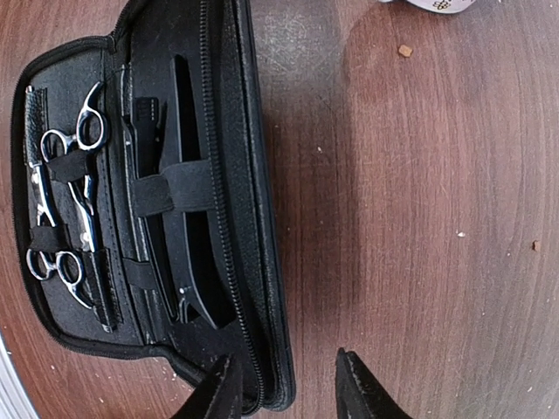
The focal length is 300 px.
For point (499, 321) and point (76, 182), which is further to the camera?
point (499, 321)

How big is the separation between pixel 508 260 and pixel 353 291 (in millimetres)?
130

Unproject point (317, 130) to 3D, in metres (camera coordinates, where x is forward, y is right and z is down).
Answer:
(0.169, 0.020, -0.045)

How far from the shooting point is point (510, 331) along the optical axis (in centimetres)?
18.7

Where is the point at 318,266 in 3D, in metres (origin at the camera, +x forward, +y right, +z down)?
(0.177, 0.021, 0.036)

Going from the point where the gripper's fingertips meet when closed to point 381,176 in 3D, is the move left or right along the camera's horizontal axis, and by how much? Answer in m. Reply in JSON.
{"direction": "right", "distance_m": 0.057}

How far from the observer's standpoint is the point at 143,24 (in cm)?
13.2

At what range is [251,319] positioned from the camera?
0.104m

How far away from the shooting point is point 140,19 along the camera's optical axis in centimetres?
13.4

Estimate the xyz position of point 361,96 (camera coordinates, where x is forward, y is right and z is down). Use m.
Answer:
(0.167, 0.047, -0.068)

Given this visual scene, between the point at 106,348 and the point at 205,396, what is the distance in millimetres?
162

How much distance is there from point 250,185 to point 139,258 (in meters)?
0.113

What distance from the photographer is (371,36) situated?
16.3 cm

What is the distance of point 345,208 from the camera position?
0.174 meters

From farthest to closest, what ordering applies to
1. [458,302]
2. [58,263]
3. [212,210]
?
[458,302] > [58,263] > [212,210]

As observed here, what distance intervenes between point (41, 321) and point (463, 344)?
1.093 ft

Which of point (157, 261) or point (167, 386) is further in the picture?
point (167, 386)

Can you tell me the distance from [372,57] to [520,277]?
20.3cm

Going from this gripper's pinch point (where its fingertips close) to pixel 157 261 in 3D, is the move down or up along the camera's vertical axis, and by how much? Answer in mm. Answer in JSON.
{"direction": "up", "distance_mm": 28}

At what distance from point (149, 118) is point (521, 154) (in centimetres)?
24.9

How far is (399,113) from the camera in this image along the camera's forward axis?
0.553ft

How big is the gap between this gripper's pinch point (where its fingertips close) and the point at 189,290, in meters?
0.052

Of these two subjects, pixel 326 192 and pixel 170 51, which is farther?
pixel 326 192

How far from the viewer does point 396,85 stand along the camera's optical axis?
0.547ft

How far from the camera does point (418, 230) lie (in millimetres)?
176

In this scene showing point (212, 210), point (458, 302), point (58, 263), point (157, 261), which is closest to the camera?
point (212, 210)

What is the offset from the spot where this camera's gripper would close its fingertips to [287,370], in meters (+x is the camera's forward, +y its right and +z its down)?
(0.017, 0.000, 0.012)
